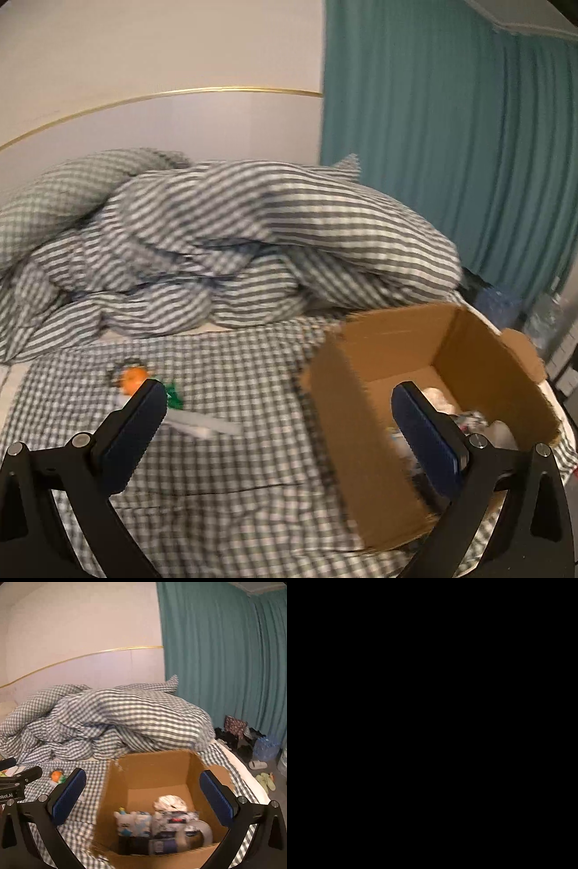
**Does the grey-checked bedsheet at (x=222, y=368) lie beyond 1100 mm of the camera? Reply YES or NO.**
NO

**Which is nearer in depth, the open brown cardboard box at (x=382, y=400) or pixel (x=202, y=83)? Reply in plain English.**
The open brown cardboard box at (x=382, y=400).

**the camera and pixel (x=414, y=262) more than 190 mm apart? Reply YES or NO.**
YES

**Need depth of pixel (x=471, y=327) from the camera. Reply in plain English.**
Pixel (x=471, y=327) sits about 375 mm away.

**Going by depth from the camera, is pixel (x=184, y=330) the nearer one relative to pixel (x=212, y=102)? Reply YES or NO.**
YES

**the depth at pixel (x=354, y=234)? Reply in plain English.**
Somewhere near 399 mm.

